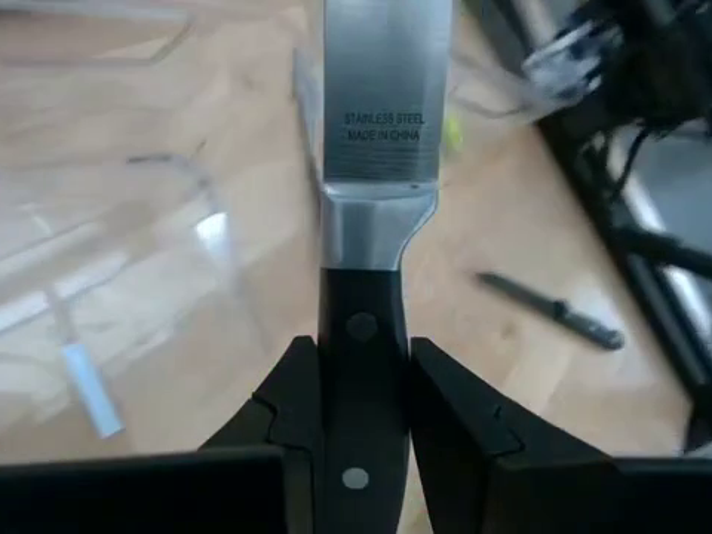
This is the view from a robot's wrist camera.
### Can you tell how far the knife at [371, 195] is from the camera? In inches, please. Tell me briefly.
3.2 inches from the camera.

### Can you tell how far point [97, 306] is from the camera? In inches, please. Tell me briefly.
8.2 inches from the camera.

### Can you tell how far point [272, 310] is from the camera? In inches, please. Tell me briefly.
10.4 inches from the camera.

